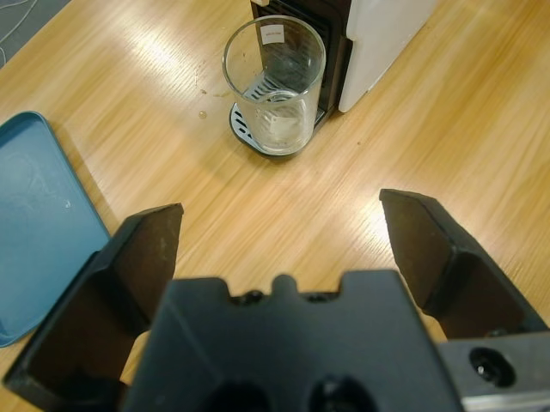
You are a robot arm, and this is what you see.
Measure the straight-line distance from the drip tray @ (244,137) to the surface at (97,13). In m, please.
0.298 m
Measure the straight-line distance from the surface at (85,144) to the surface at (39,117). In m, please.
0.065 m
Measure the straight-line distance from the surface at (485,166) to the surface at (308,190). In m, please.
0.185 m
Measure the straight-line distance from the surface at (197,202) to the surface at (332,211). In m, please.
0.144 m
depth from camera for the surface at (97,13)
In m, please.
0.333 m
The drip tray @ (244,137) — depth in m?
0.258 m
